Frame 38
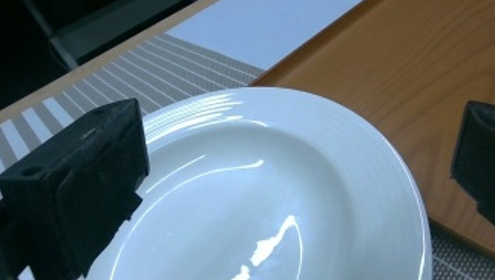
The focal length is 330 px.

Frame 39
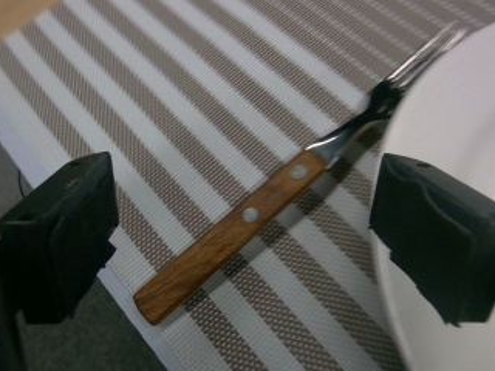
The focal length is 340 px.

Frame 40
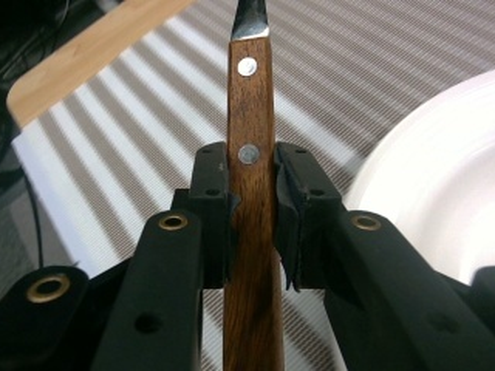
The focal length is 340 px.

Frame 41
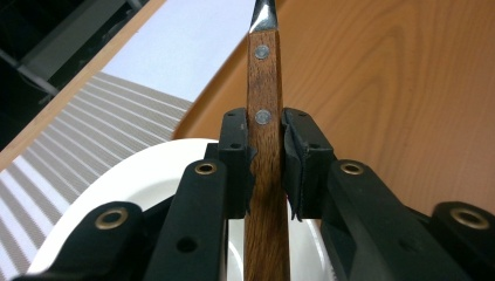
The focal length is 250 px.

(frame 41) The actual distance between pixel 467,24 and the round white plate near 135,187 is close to 29.8cm.
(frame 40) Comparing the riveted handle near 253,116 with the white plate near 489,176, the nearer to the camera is the riveted handle.
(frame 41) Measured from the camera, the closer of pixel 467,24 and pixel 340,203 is pixel 340,203.
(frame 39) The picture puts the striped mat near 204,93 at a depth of 18.4cm.
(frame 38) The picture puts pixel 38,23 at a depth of 147.6cm.
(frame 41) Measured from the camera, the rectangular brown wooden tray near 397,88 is 19.5cm away.
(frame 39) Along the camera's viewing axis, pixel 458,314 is 7.4cm out.
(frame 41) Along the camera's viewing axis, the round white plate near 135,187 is 19.9cm out.
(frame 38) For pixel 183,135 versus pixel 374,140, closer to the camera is pixel 374,140.
